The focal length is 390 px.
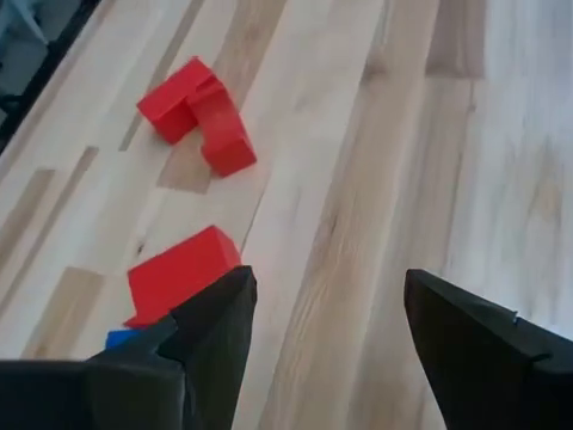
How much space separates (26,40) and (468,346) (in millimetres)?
2728

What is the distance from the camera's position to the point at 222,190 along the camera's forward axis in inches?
10.87

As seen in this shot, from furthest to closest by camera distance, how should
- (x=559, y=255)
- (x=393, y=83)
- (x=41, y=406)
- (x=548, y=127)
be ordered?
(x=393, y=83) > (x=548, y=127) > (x=559, y=255) > (x=41, y=406)

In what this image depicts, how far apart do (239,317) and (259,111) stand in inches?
9.22

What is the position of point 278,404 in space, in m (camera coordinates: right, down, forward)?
(-0.004, 0.100, 0.204)

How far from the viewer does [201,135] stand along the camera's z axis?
30.6 cm

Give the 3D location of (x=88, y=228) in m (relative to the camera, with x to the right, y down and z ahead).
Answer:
(-0.149, 0.010, 0.297)

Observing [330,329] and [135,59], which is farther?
[135,59]

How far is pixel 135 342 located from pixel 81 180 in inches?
11.70

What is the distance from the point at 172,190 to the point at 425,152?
0.587ft

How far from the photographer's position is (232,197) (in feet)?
0.89

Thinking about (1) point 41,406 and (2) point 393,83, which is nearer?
(1) point 41,406

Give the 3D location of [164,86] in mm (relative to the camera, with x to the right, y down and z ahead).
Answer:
(-93, -97, 297)

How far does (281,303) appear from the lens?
0.748 feet

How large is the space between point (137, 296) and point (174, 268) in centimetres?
2.6

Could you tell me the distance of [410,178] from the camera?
239mm

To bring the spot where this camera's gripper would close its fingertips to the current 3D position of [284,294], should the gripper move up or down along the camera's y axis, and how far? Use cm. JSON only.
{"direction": "down", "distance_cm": 2.7}

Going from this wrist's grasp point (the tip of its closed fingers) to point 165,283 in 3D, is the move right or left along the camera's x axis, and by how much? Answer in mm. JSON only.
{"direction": "left", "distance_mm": 82}

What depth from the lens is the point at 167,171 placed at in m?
0.30

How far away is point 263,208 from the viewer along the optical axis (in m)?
0.26

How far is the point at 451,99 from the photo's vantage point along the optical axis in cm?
25.4

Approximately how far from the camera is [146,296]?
0.726 ft

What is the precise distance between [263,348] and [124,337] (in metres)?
0.08

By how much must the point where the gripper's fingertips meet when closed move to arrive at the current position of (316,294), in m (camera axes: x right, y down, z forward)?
(0.004, 0.026, 0.116)

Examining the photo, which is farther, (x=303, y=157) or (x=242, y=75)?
(x=242, y=75)

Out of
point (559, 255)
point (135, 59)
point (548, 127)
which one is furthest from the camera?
point (135, 59)

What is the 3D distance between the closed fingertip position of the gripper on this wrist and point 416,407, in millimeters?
118
